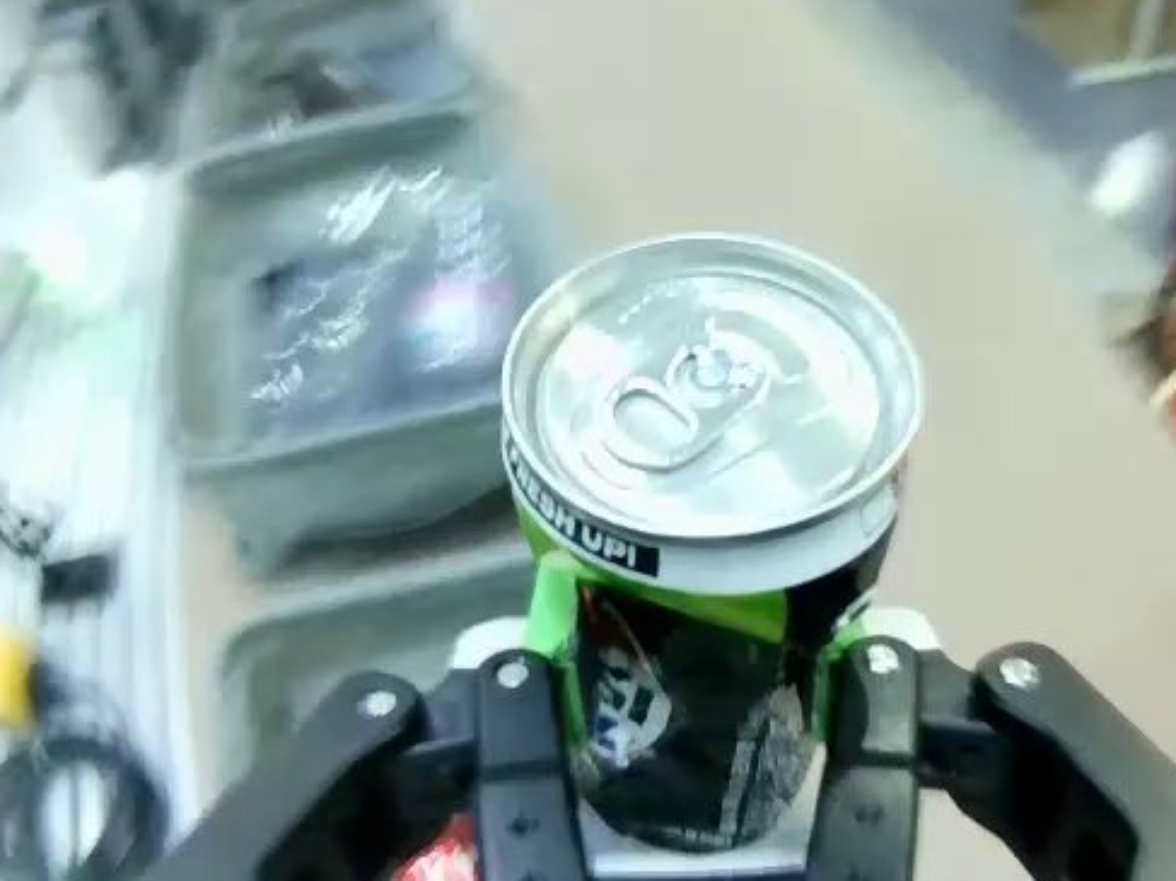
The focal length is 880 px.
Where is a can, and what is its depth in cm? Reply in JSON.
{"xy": [711, 394], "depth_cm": 10.6}
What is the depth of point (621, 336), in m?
0.112
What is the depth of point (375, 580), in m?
0.346
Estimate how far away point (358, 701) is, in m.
0.090
